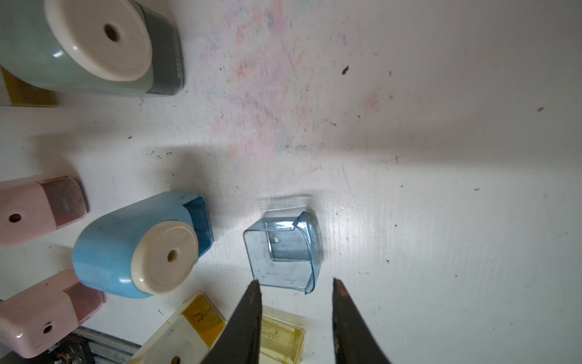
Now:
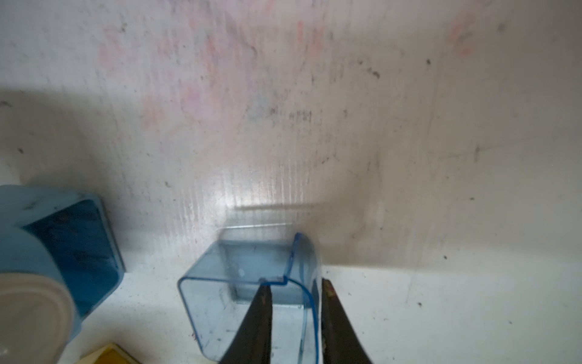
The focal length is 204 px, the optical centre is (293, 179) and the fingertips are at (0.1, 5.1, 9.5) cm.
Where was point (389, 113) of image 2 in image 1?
[344, 142]
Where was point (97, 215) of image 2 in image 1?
[203, 205]
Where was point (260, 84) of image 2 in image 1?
[280, 134]
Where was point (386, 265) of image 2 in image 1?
[360, 232]
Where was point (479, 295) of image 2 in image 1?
[427, 254]
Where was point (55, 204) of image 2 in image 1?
[190, 197]
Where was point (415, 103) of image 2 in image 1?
[357, 136]
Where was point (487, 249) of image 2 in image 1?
[422, 219]
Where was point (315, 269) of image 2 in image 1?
[315, 234]
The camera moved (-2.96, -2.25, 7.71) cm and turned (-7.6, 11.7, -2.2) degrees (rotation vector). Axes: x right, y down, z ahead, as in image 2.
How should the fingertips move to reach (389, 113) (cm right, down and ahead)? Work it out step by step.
In image 1: (344, 142)
Lens distortion: small
Without the rotation = (344, 142) rotated by (7.6, -11.7, 2.2) degrees = (304, 116)
Parallax in x = 304 - 389 = -85 px
Pixels from centre = 304 - 293 = 11 px
Depth = (focal length * move right - pixels from centre * move ahead) / parallax = (204 * (-2.96) - 11 * 7.71) / (-85) = (-603.84 - 84.81) / (-85) = -688.65 / (-85) = 8.1 cm
Right of the camera ~ 3.8 cm
Down from the camera ~ -2.4 cm
From the fingertips = (right, down, depth) - fingertips = (3.8, -2.4, 8.1) - (0.1, 5.1, 9.5) = (3.7, -7.5, -1.4) cm
Would closing now pinch that exact spot? no
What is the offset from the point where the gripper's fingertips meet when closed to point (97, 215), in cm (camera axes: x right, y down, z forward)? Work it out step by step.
In image 1: (203, 205)
Lens distortion: small
Without the rotation = (203, 205) rotated by (7.6, -11.7, 2.2) degrees = (148, 174)
Parallax in x = 148 - 97 = 51 px
Pixels from centre = 148 - 293 = -145 px
Depth = (focal length * move right - pixels from centre * move ahead) / parallax = (204 * (-2.96) - (-145) * 7.71) / 51 = (-603.84 - (-1117.95)) / 51 = 514.11 / 51 = 10.1 cm
Right of the camera = (x - centre x) * depth / focal length = (97 - 293) * 10.1 / 204 = -9.7 cm
Down from the camera = (y - centre y) * depth / focal length = (215 - 179) * 10.1 / 204 = 1.8 cm
From the fingertips = (right, down, depth) - fingertips = (-9.7, 1.8, 10.1) - (0.1, 5.1, 9.5) = (-9.8, -3.3, 0.6) cm
Would closing now pinch that exact spot? no
